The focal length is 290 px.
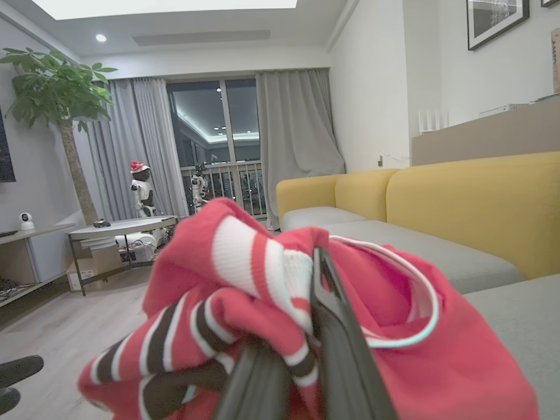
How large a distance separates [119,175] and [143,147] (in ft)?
1.430

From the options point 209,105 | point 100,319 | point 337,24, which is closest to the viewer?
point 100,319

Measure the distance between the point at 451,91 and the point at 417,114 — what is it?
26.6 centimetres

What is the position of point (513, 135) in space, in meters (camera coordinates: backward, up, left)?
(-1.194, 0.332, -1.033)

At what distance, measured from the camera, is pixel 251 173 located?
164.94 inches

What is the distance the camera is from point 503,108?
1.517m

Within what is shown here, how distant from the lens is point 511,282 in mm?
826

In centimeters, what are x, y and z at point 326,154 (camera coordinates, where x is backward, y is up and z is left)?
(-376.4, 71.4, -61.2)

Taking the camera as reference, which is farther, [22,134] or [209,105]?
[209,105]

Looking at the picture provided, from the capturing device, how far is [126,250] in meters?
2.750

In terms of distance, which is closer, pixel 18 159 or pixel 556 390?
pixel 556 390

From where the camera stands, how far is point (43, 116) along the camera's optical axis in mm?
2643

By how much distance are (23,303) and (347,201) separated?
8.703 feet

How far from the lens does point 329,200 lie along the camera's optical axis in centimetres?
308.0

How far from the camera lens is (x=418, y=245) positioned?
112.1 cm

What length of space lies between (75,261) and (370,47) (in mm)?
2992

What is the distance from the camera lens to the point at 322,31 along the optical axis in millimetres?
3561

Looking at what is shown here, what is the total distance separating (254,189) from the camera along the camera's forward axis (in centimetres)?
419.0

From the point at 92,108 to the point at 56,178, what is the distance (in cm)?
71.9

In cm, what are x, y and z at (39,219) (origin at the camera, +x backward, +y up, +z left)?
(-255.1, -7.6, 198.5)

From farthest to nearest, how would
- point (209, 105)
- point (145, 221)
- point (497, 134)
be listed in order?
point (209, 105) → point (145, 221) → point (497, 134)

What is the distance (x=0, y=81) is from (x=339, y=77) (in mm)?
3266

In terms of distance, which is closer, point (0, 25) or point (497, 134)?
point (497, 134)
